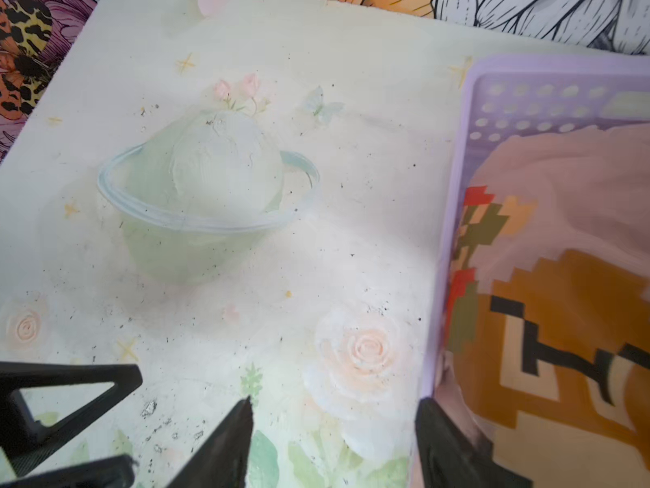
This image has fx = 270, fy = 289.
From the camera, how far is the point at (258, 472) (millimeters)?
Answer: The point at (258, 472) is at a depth of 226 millimeters.
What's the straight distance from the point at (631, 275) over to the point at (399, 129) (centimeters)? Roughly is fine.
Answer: The distance of the point at (631, 275) from the point at (399, 129) is about 21 centimeters.
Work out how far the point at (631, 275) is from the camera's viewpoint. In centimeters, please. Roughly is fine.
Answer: The camera is separated from the point at (631, 275) by 10 centimeters.
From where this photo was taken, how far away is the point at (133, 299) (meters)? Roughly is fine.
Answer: The point at (133, 299) is at a depth of 0.29 meters.
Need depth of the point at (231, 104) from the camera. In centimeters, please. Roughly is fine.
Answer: The camera sees the point at (231, 104) at a depth of 33 centimeters.
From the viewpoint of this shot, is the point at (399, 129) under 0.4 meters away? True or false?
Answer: True.
